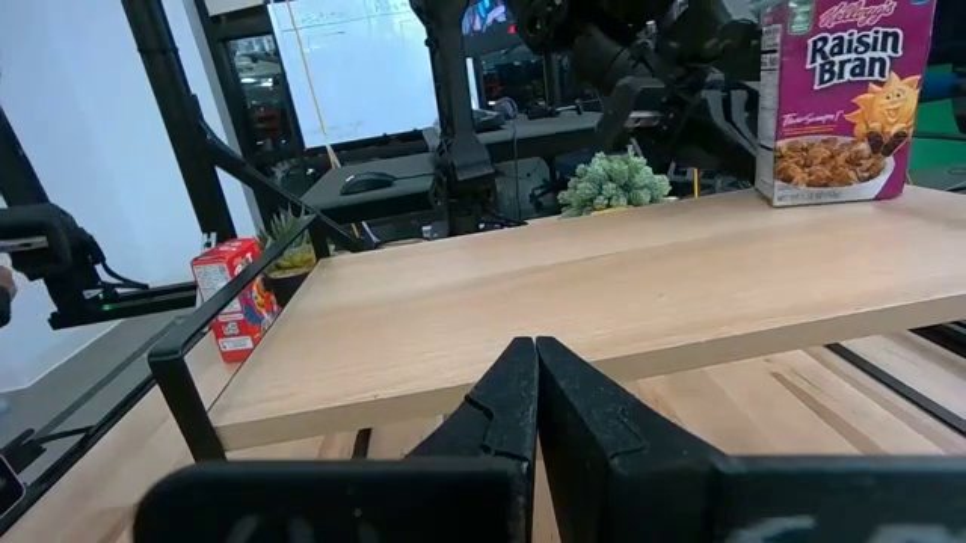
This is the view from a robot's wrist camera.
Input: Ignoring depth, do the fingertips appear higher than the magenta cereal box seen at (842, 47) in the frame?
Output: no
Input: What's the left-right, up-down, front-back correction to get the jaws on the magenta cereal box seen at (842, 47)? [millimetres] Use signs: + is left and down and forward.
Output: (-200, -80, 221)
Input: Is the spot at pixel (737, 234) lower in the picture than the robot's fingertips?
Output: no
